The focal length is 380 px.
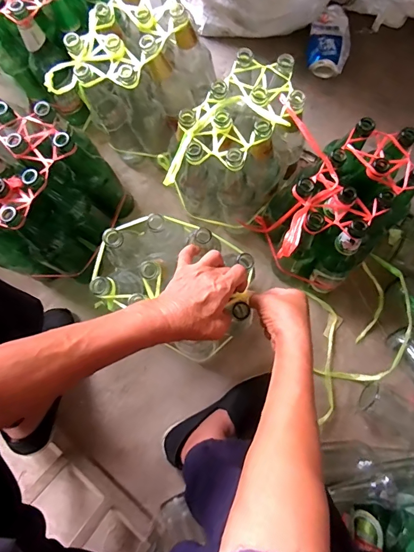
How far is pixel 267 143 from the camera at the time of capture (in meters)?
0.578

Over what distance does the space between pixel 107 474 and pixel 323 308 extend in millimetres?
509

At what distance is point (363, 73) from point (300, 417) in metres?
0.782

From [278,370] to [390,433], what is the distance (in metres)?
0.429

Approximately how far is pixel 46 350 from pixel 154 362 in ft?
1.340

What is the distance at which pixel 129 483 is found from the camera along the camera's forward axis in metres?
0.733

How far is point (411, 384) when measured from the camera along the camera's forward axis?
747mm

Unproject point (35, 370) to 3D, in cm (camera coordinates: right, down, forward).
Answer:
(-15.1, 8.3, 35.0)

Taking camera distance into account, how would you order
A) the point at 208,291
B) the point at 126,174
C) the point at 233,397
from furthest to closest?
the point at 126,174 → the point at 233,397 → the point at 208,291

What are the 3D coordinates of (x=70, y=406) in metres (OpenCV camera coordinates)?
(-0.253, 0.240, 0.737)

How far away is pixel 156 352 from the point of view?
75.5cm

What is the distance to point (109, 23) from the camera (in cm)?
58.9

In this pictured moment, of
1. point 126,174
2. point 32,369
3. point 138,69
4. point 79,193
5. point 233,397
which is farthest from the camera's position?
point 126,174

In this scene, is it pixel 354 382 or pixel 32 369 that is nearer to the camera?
pixel 32 369

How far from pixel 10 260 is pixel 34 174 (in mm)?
171

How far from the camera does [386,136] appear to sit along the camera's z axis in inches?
21.88

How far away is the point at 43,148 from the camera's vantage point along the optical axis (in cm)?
60.4

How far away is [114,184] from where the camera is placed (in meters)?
0.693

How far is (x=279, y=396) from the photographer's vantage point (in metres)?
0.410

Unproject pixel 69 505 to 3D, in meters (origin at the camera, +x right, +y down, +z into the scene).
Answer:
(-0.248, 0.413, 0.731)

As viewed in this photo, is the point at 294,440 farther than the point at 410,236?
No

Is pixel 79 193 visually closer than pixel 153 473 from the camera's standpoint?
Yes

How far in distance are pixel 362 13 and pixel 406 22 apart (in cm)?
10.7
